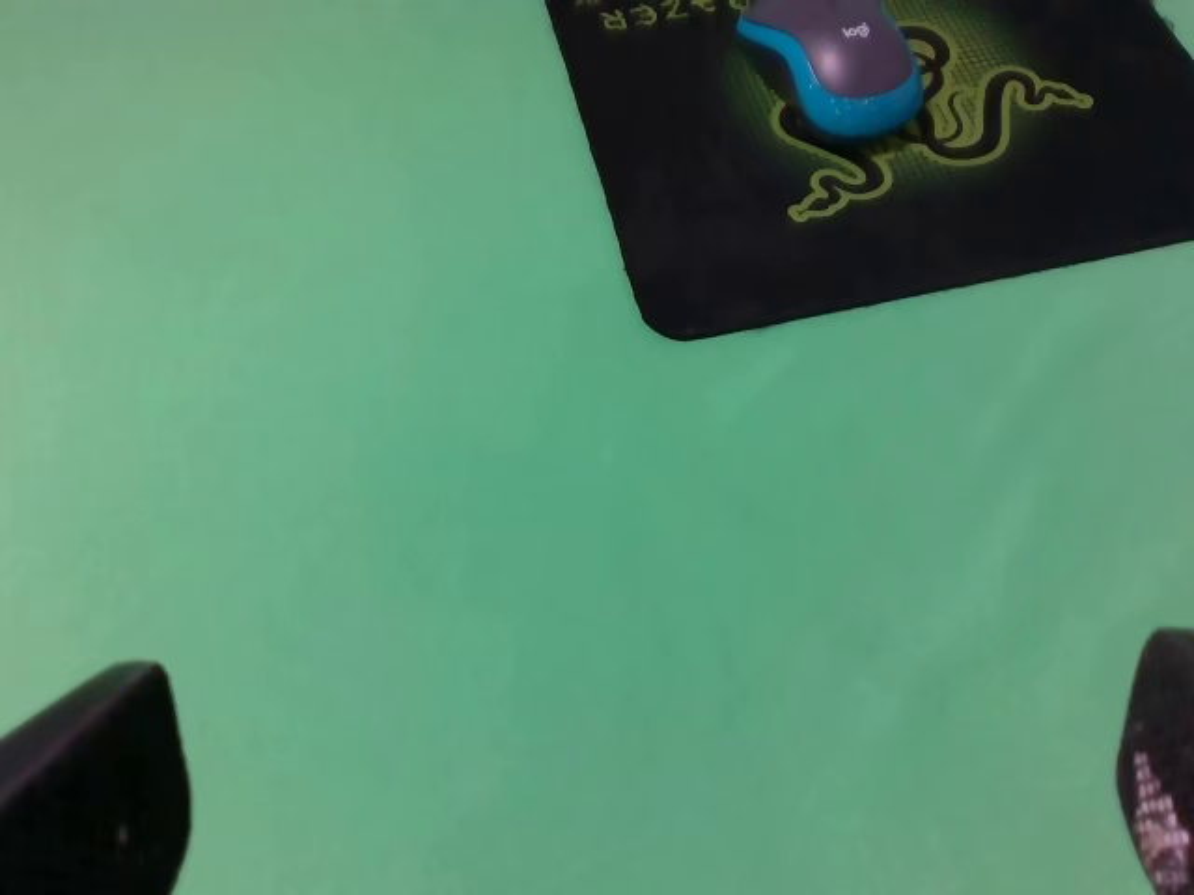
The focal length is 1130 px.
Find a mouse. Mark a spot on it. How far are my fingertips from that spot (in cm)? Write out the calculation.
Where the fingertips would meet: pixel (636, 728), depth ≈ 12.4 cm
Mouse: pixel (834, 56), depth ≈ 48.0 cm
Ahead = object depth - fingertip depth = 48.0 - 12.4 = 35.6 cm
Right of the fingertips ≈ 9.3 cm
Down from the fingertips ≈ -19.7 cm
Total distance = √(ahead² + right² + down²) = √(35.6² + 9.3² + (-19.7)²) = 41.7 cm
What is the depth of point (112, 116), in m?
0.519
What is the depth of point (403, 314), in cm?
45.5
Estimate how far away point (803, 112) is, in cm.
49.5
